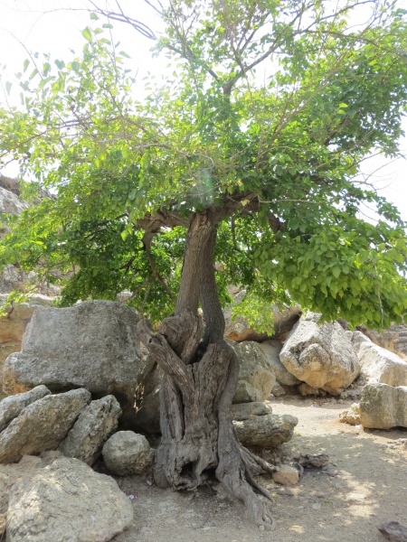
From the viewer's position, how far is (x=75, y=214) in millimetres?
7027

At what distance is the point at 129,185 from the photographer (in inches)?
232

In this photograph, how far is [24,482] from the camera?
4.73 metres

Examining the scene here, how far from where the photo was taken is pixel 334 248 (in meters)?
4.90

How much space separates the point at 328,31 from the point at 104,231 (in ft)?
16.9

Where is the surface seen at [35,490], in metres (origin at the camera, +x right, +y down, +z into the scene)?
(-1.63, 2.14, 4.39)

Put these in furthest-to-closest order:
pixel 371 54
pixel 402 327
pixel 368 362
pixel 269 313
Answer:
1. pixel 402 327
2. pixel 368 362
3. pixel 269 313
4. pixel 371 54

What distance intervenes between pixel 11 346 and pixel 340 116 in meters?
10.4

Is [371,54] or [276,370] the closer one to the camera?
[371,54]

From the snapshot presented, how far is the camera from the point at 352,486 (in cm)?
620

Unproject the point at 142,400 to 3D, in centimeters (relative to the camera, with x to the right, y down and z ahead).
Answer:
(-102, 216, 753)

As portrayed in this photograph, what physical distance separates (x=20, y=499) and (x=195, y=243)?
3.92m

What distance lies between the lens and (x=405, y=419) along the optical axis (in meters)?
8.59

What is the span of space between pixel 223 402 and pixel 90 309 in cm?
250

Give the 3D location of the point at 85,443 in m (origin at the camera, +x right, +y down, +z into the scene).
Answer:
(-1.47, 2.16, 5.63)

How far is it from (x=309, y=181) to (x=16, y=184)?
666 inches

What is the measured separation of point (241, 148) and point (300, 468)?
4760 millimetres

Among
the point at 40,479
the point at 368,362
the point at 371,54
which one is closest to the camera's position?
the point at 40,479

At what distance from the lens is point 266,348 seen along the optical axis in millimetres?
15625

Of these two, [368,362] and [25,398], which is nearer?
[25,398]

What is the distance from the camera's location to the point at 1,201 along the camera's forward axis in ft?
51.5

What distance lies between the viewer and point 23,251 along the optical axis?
22.6 feet

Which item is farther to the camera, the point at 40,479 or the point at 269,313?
the point at 269,313
